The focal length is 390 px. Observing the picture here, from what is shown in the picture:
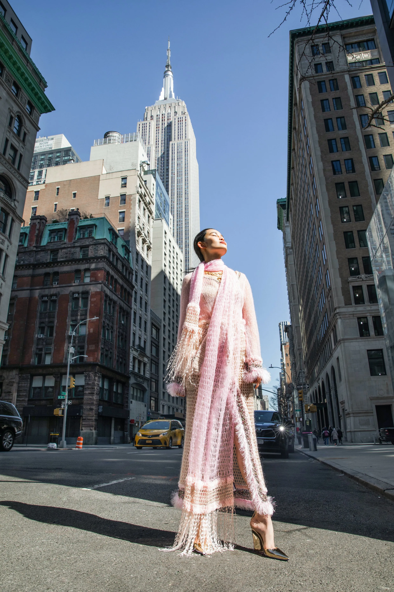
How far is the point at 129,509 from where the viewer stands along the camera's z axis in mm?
3971

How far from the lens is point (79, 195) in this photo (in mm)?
59281

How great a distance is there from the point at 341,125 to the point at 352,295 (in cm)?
2136

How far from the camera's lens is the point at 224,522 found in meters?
2.90

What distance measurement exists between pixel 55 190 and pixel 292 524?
207 ft

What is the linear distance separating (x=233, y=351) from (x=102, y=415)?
1572 inches

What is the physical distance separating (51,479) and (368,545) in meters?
4.92

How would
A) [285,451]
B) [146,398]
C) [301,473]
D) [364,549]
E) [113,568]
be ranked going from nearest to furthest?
[113,568], [364,549], [301,473], [285,451], [146,398]

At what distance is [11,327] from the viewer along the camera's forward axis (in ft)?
138

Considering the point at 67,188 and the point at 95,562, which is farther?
the point at 67,188

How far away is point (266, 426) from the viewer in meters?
13.4

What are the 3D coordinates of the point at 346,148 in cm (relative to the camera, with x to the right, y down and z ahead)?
(1715, -1693, 4469)

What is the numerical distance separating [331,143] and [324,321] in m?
21.0

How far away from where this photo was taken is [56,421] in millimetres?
38906

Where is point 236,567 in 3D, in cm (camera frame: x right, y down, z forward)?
(24, 164, 236)

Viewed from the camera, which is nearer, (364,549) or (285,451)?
(364,549)

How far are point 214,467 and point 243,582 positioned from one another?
79 cm

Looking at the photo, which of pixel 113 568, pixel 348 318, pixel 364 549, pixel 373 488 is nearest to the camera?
pixel 113 568

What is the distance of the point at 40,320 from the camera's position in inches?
1660

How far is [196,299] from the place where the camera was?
3.21 meters

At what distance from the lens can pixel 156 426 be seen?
20266 mm

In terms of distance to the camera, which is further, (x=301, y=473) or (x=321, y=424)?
(x=321, y=424)

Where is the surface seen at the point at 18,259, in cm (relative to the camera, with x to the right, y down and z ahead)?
(-2046, -420, 4466)
